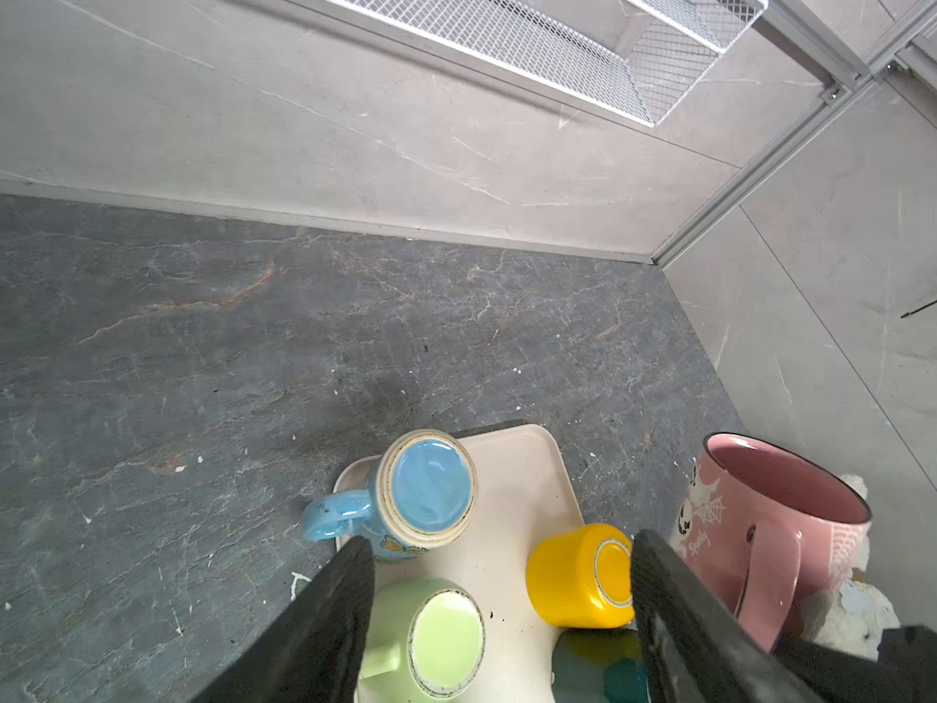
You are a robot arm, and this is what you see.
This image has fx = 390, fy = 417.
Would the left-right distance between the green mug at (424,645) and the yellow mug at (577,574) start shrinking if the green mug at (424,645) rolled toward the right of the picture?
Yes
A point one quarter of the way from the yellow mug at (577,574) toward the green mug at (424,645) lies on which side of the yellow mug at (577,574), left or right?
Left
